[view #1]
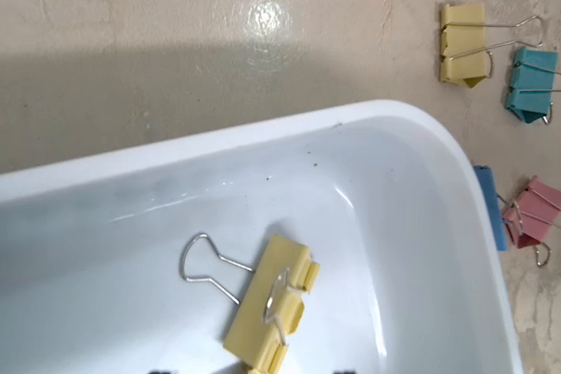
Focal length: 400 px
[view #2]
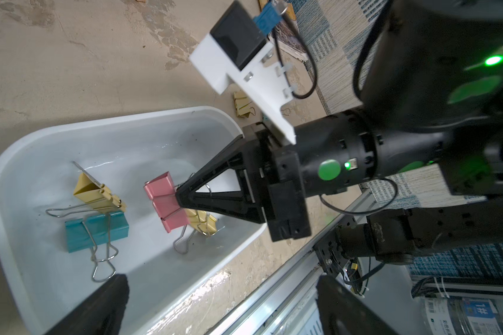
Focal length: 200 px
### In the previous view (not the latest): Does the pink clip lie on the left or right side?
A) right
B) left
A

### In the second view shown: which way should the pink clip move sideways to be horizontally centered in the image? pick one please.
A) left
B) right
B

